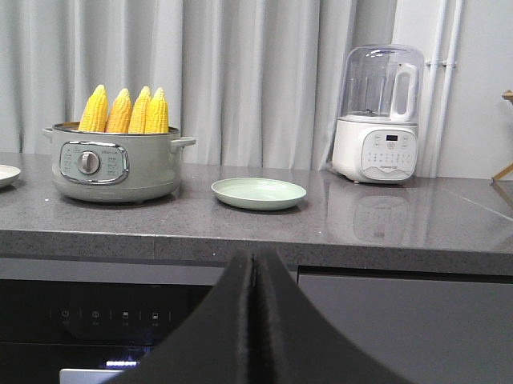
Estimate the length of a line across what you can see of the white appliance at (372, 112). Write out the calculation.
Physical size ≈ 21.1 cm
Opposite edges: (340, 110), (417, 116)
Size in the image = √((417 − 340)² + (116 − 110)²) = 77 px
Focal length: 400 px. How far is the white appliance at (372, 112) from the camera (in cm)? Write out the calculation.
Depth = focal length × physical size / size in the image = 400 × 21.1 / 77 = 109.6 cm
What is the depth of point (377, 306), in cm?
63.1
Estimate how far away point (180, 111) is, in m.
1.190
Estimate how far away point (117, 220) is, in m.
0.662
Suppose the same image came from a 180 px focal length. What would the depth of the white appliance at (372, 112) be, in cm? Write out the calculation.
Depth = focal length × physical size / size in the image = 180 × 21.1 / 77 = 49.3 cm
